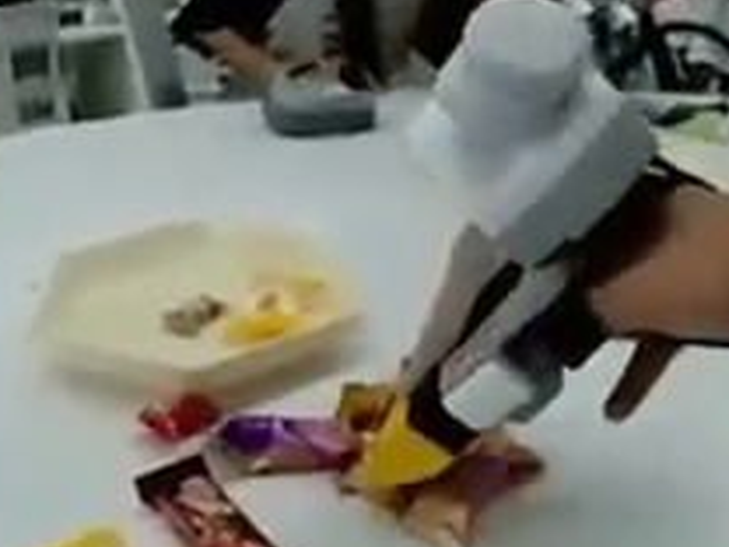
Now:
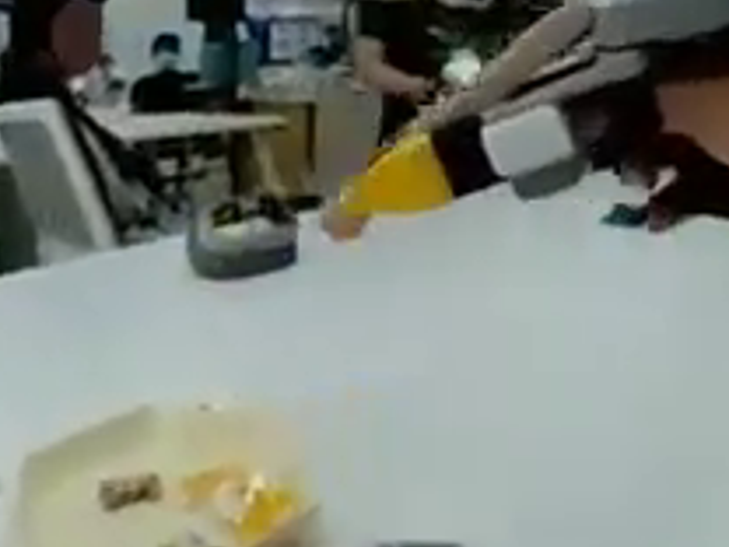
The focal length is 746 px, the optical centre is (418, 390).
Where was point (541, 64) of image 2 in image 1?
moved
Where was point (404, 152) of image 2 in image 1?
moved
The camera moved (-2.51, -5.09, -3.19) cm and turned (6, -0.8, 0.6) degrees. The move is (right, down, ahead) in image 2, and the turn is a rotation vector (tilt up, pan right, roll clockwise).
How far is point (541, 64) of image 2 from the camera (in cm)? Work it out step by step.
Match in image 1: it moved, so can't triangulate
Depth by eye ≈ 29.7 cm
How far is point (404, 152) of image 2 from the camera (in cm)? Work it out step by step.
Match in image 1: it moved, so can't triangulate
Depth by eye ≈ 32.6 cm
